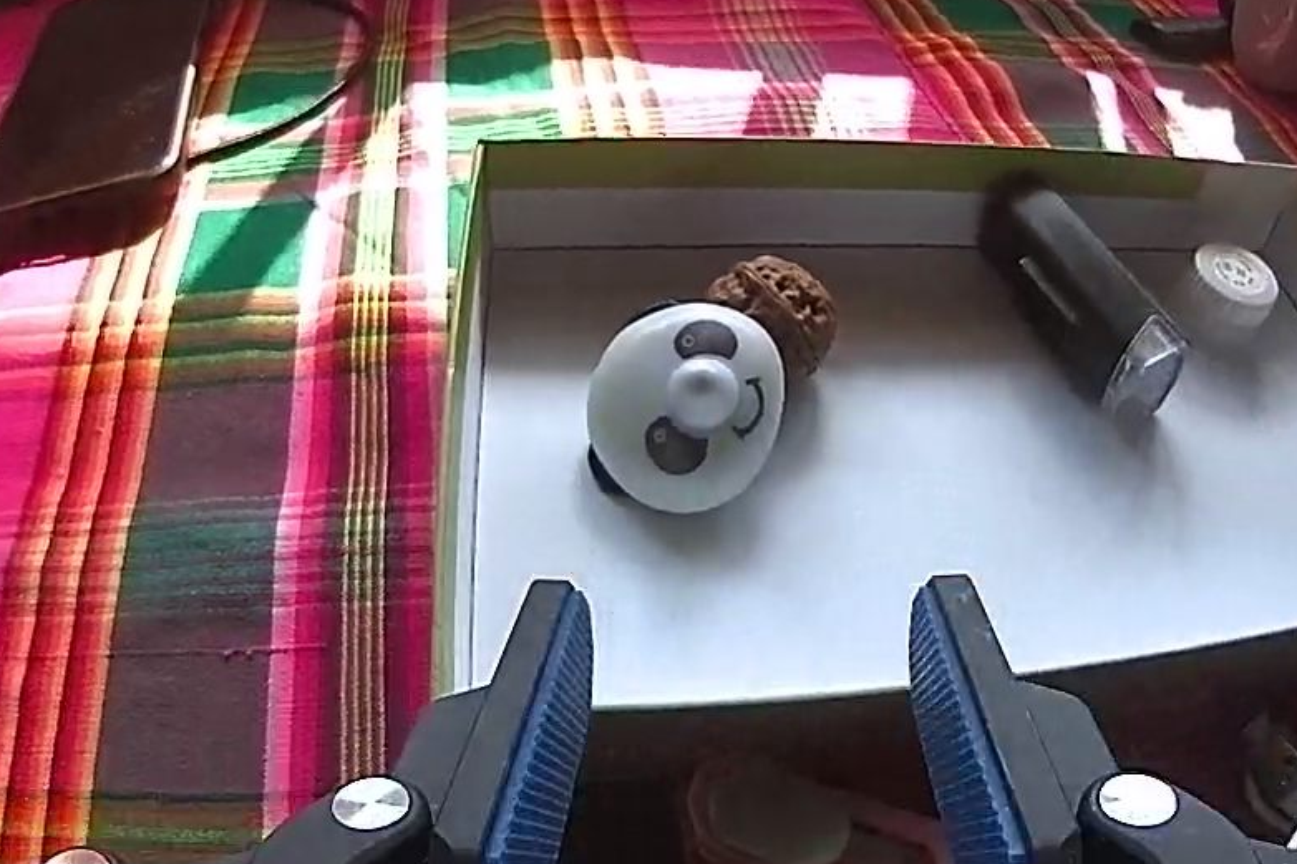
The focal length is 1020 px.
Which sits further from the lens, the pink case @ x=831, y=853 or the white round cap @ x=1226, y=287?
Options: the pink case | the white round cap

the white round cap

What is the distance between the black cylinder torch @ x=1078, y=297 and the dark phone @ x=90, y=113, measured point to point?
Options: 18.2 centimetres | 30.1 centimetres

30.1 centimetres

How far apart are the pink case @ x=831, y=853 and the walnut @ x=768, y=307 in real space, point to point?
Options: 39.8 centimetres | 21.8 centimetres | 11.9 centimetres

11.9 centimetres

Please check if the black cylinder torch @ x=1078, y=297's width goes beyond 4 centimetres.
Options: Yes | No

No

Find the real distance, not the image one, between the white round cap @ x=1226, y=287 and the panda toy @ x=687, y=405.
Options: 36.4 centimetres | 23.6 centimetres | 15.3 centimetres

15.3 centimetres

